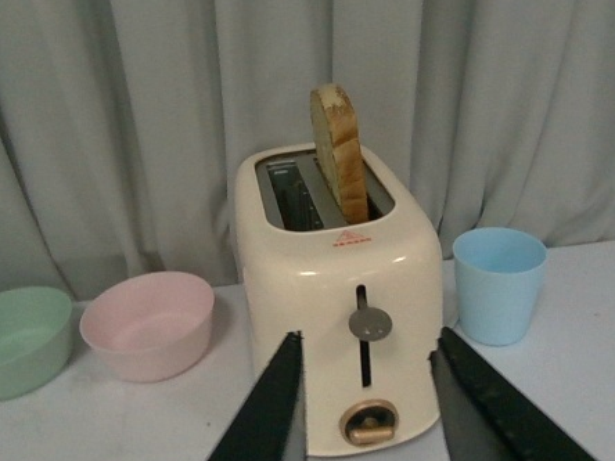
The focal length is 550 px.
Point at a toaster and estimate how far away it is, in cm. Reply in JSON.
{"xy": [341, 294], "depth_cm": 32.3}
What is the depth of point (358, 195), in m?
0.385
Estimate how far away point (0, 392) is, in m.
0.459
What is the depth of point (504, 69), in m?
0.482
